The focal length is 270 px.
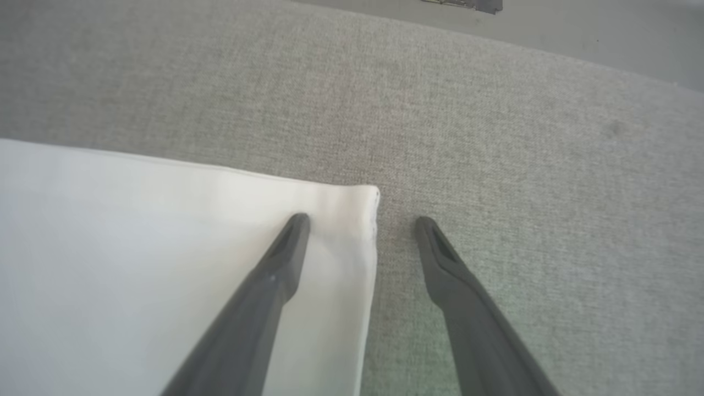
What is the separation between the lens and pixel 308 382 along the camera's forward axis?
0.325 feet

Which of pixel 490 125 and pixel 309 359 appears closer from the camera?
pixel 309 359

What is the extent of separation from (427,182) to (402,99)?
4.3 cm

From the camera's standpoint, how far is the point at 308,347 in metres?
0.101

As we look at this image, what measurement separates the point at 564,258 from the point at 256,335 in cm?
13.0

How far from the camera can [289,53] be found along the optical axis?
5.38 inches

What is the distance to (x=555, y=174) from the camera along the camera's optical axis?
0.128m

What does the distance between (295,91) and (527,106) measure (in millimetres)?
117

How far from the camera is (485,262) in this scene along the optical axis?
117 millimetres

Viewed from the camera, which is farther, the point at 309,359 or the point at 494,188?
the point at 494,188

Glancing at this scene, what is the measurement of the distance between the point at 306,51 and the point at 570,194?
147 mm

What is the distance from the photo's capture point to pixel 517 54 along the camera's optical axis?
0.142 meters

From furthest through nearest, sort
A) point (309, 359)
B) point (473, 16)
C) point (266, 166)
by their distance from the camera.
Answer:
point (473, 16)
point (266, 166)
point (309, 359)

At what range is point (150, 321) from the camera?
0.100 m

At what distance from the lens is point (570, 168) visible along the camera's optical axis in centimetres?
12.9

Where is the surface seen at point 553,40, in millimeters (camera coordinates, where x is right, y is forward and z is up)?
(383, 498, 299)

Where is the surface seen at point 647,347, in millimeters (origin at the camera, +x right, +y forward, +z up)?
(129, 110, -66)

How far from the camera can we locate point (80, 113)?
0.123 metres

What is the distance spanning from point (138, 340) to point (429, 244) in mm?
114

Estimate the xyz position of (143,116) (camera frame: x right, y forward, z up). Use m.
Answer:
(-0.098, 0.125, 0.038)

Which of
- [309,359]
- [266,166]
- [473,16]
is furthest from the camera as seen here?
[473,16]

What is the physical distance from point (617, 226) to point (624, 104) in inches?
2.72
